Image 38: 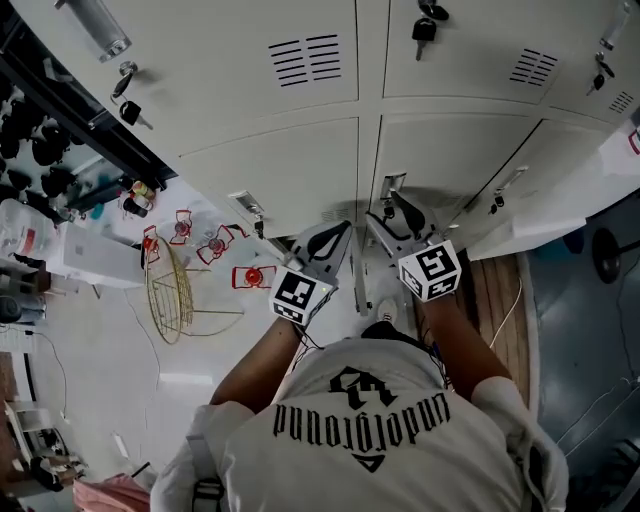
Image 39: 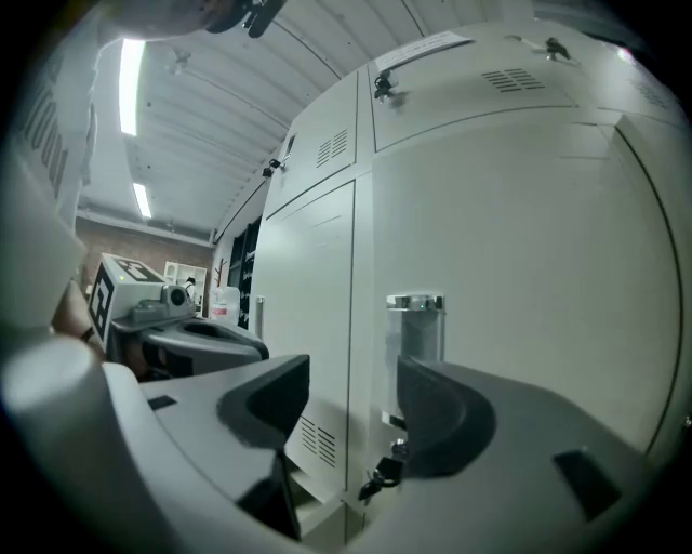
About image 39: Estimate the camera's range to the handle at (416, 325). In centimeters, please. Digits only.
11.6
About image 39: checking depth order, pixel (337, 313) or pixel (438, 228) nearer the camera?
pixel (438, 228)
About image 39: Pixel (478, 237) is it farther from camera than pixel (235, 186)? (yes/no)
No.
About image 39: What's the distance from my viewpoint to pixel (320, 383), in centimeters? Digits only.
17.2
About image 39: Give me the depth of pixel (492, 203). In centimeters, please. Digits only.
9.6
